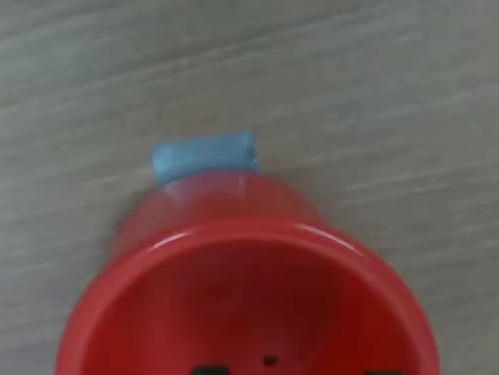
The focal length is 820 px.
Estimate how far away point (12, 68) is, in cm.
26.3
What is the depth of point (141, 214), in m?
0.249
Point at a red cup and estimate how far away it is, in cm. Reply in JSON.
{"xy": [248, 326], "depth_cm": 27.1}
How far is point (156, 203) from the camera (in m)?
0.249
